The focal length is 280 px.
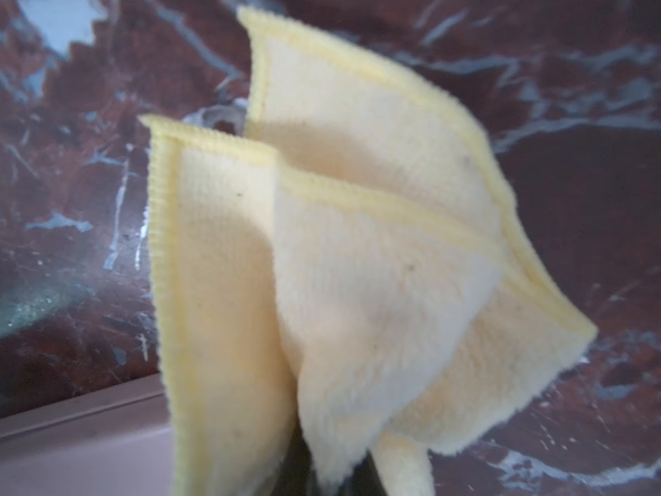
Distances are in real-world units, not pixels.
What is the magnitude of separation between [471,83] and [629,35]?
0.139 feet

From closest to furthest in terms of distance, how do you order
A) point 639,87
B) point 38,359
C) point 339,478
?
point 339,478
point 639,87
point 38,359

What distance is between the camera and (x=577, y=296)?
107mm

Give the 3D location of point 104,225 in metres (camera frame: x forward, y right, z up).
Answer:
(0.094, -0.077, 0.007)

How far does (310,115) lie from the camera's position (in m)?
0.076

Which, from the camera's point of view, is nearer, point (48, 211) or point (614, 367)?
point (48, 211)

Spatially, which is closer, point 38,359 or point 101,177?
point 101,177

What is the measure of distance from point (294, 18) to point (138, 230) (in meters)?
0.079

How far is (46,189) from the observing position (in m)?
0.089

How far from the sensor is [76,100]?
0.263 ft

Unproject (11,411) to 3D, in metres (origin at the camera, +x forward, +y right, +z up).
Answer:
(0.124, -0.145, -0.069)

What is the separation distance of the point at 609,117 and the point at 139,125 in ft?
0.463

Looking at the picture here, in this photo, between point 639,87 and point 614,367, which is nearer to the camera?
point 639,87

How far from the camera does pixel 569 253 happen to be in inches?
3.96

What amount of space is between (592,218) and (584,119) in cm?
3.1

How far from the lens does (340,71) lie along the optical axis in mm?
74

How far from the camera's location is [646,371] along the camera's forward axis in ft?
0.398

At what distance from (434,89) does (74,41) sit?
0.100 meters

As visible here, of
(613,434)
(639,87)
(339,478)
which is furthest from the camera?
(613,434)

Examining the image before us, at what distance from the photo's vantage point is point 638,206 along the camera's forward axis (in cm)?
9.5

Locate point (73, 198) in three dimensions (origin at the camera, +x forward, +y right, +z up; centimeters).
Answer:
(9.0, -8.5, 1.5)

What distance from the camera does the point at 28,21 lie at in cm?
7.3

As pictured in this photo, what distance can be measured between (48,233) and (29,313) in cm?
3.6
